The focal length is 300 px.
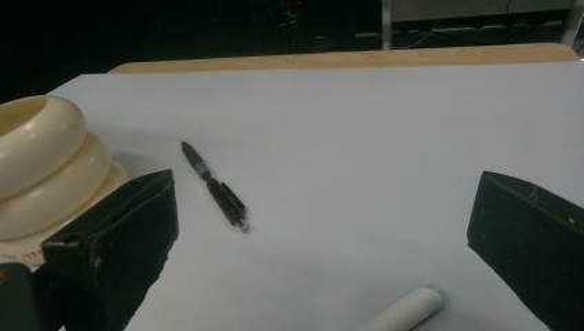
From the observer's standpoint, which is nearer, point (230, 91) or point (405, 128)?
point (405, 128)

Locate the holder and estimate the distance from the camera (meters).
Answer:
(43, 162), 0.193 meters

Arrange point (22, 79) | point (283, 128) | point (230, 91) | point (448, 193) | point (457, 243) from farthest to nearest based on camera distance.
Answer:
point (22, 79) → point (230, 91) → point (283, 128) → point (448, 193) → point (457, 243)

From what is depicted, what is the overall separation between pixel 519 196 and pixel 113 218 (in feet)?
0.295

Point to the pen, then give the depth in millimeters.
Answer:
(215, 186), 246 millimeters

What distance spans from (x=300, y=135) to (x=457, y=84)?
167 mm

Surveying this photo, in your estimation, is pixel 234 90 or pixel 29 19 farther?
pixel 29 19

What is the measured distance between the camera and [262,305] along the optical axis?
17.1 cm

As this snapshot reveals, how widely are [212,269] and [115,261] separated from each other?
145 mm

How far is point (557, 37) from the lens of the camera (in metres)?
1.486

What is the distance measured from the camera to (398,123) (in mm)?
271

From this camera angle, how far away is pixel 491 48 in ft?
1.245

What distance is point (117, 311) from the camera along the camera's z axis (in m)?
0.062

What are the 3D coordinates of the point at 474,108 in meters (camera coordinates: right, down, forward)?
(0.163, -0.051, 0.265)

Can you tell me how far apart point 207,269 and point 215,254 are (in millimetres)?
11

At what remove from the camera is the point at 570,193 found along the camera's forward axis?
18.3cm

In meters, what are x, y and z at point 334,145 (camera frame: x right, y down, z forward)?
(0.038, -0.017, 0.267)

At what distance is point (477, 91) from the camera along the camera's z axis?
0.929 ft

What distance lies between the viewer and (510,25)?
1.634m
